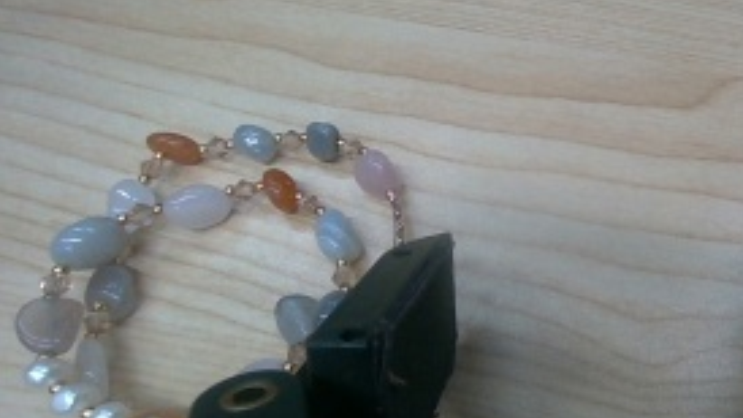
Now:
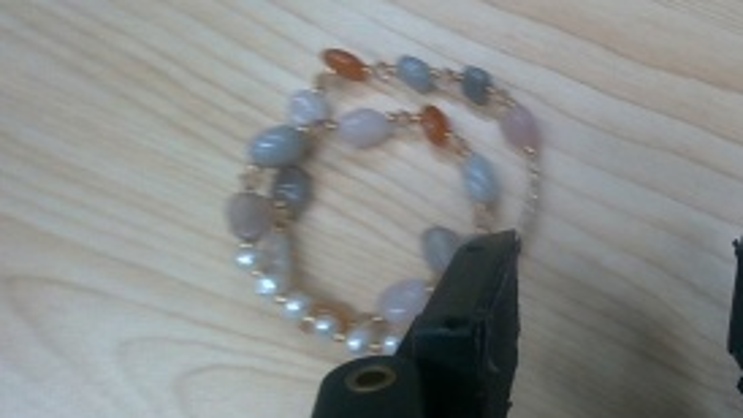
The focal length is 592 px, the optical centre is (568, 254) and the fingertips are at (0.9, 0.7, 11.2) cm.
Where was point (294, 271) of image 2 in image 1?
[116, 382]
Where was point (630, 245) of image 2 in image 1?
[519, 274]
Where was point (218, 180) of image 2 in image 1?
[21, 299]
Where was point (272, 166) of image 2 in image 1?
[86, 267]
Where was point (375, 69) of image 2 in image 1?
[210, 146]
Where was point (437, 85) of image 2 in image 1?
[285, 153]
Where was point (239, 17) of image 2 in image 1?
[57, 125]
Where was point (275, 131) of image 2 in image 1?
[84, 223]
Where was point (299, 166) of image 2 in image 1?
[124, 263]
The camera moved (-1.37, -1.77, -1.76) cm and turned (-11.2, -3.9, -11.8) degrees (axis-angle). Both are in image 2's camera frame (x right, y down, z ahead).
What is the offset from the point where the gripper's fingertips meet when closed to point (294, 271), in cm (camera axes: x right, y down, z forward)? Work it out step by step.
Match in image 1: (116, 382)
Lens distortion: small
Corrected for the turn = (116, 382) rotated by (11.2, 3.9, 11.8) degrees = (176, 177)
Shift in x = 176 - 294 = -118 px
Pixels from centre = 176 - 568 = -392 px
Depth = (focal length · move right - pixels from centre · move ahead) / shift = (592 · (-1.37) - (-392) · (-1.76)) / (-118) = (-811.04 - 689.92) / (-118) = -1500.96 / (-118) = 12.7 cm
Right of the camera = (x - centre x) · depth / focal length = (294 - 568) · 12.7 / 592 = -5.9 cm
Down from the camera = (y - centre y) · depth / focal length = (271 - 254) · 12.7 / 592 = 0.4 cm
Offset = (right, down, depth) - fingertips = (-5.9, 0.4, 12.7) - (0.9, 0.7, 11.2) = (-6.8, -0.3, 1.5) cm
Between the fingers? no
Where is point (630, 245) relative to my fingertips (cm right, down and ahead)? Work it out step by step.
Match in image 1: (519, 274)
Lens distortion: small
Corrected for the turn = (519, 274) rotated by (11.2, 3.9, 11.8) degrees = (568, 152)
Shift in y = 152 - 245 = -93 px
Pixels from centre = 152 - 254 = -102 px
Depth = (focal length · move down - pixels from centre · move ahead) / shift = (592 · (-1.77) - (-102) · (-1.76)) / (-93) = (-1047.84 - 179.52) / (-93) = -1227.36 / (-93) = 13.2 cm
Right of the camera = (x - centre x) · depth / focal length = (630 - 568) · 13.2 / 592 = 1.4 cm
Down from the camera = (y - centre y) · depth / focal length = (245 - 254) · 13.2 / 592 = -0.2 cm
Offset = (right, down, depth) - fingertips = (1.4, -0.2, 13.2) - (0.9, 0.7, 11.2) = (0.5, -0.9, 2.0) cm
Between the fingers? no
